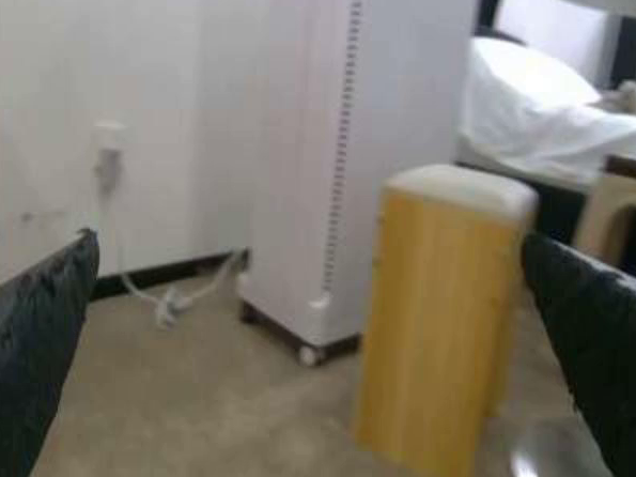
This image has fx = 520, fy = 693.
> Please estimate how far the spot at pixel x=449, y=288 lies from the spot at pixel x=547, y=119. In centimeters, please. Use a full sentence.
The real-world distance between the spot at pixel x=449, y=288 and the spot at pixel x=547, y=119 is approximately 136.1 centimeters.
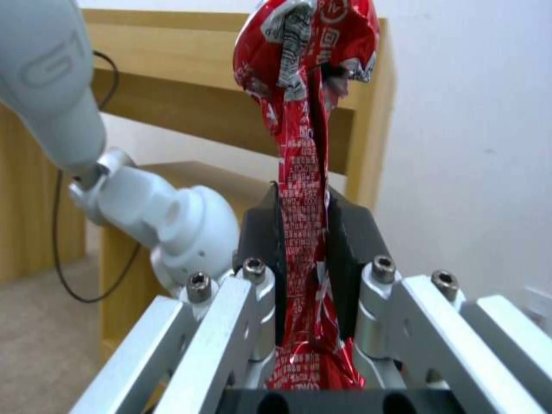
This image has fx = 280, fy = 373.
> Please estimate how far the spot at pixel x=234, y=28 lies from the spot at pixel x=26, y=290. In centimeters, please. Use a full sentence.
The real-world distance between the spot at pixel x=234, y=28 and the spot at pixel x=26, y=290 is approximately 122.6 centimeters.
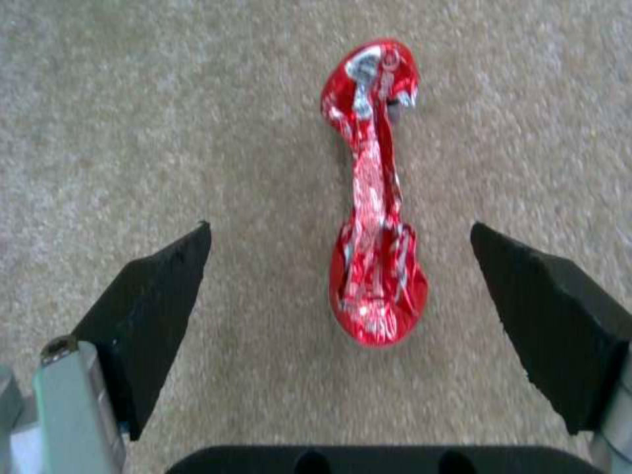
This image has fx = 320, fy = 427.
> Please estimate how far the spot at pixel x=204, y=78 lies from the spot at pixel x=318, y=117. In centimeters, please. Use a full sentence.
The real-world distance between the spot at pixel x=204, y=78 and the spot at pixel x=318, y=117 is approximately 8.8 centimeters.
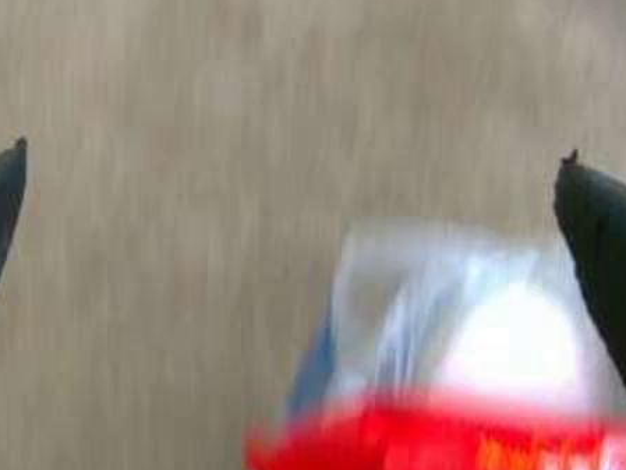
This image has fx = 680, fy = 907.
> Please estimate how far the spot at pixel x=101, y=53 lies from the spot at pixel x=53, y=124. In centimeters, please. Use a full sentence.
The real-world distance between the spot at pixel x=101, y=53 and the spot at pixel x=53, y=124 is approximately 8.0 centimeters.
